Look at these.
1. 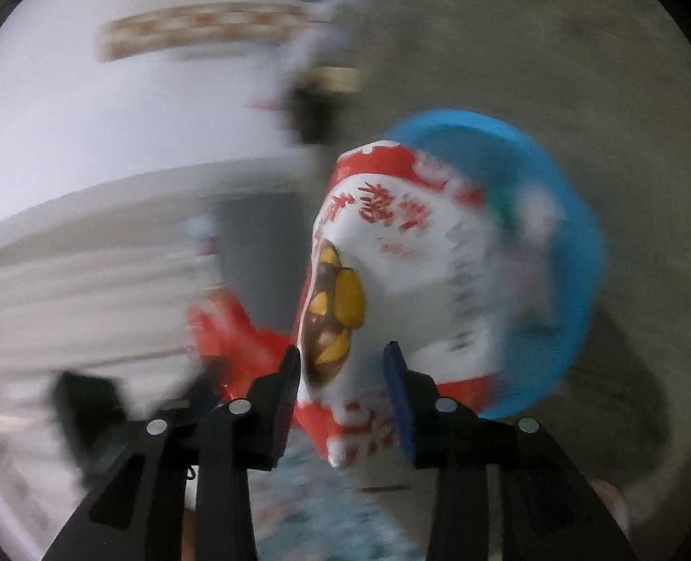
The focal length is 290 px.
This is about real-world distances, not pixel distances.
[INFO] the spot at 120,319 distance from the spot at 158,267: 33.4 cm
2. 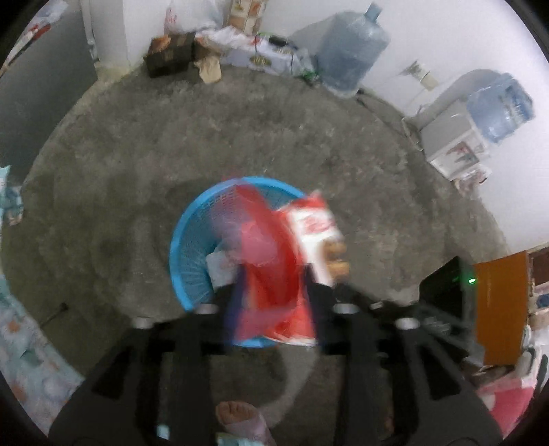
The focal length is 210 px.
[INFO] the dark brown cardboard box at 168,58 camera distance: 52.6 cm
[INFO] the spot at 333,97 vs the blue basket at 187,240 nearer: the blue basket at 187,240
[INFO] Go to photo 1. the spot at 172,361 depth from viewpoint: 110.9 cm
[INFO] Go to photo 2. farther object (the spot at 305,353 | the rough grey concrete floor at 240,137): the rough grey concrete floor at 240,137
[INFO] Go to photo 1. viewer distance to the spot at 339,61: 69.0 cm
